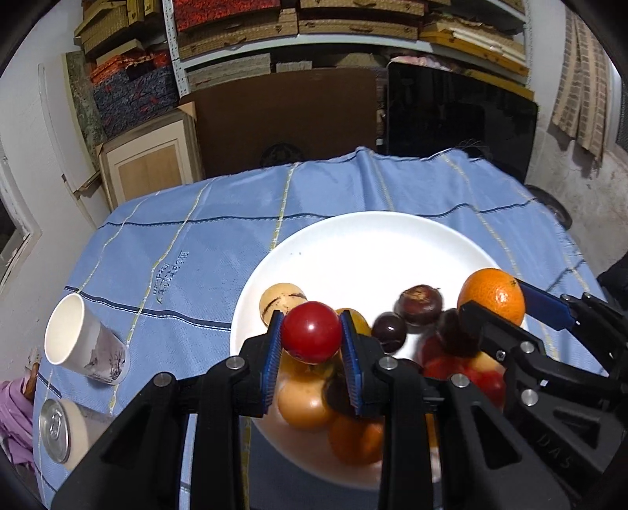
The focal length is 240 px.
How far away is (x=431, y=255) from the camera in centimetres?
23.5

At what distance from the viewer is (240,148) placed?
39.68 inches

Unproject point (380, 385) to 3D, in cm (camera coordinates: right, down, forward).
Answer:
(2.3, 4.2, 7.0)

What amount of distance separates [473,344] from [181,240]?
35.5cm

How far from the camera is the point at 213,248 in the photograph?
29.0 centimetres

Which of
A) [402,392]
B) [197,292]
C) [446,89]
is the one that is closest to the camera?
[402,392]

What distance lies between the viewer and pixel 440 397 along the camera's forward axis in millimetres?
63

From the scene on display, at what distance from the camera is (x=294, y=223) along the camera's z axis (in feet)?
1.020

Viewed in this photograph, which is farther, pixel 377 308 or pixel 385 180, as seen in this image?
pixel 385 180

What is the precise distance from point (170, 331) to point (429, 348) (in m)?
0.236

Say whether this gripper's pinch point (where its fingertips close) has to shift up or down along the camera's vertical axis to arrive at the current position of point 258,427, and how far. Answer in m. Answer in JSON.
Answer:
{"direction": "down", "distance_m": 0.072}

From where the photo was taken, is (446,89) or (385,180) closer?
(385,180)

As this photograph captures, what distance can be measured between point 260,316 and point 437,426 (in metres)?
0.156

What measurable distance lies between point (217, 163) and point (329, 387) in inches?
45.30

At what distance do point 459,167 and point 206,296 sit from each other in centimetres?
44.6

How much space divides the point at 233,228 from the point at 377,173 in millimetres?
236

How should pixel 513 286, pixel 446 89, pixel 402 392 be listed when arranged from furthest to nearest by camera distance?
pixel 446 89, pixel 513 286, pixel 402 392

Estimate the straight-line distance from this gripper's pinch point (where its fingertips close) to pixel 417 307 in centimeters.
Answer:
9.6

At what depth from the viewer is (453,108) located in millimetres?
797

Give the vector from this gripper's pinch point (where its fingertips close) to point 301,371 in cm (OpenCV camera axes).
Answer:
(-0.6, 4.1, 1.9)

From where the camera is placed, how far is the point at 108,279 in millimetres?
263

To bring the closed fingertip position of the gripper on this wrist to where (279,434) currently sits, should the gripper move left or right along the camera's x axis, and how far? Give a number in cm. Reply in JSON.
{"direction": "left", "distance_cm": 2.0}

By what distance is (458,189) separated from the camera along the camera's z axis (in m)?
0.319

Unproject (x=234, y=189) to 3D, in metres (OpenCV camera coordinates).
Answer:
(-0.127, -0.115, 0.377)

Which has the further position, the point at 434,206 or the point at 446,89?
the point at 446,89

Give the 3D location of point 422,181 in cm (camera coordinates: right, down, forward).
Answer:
(18.5, -12.8, 35.5)

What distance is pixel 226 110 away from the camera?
2.904 ft
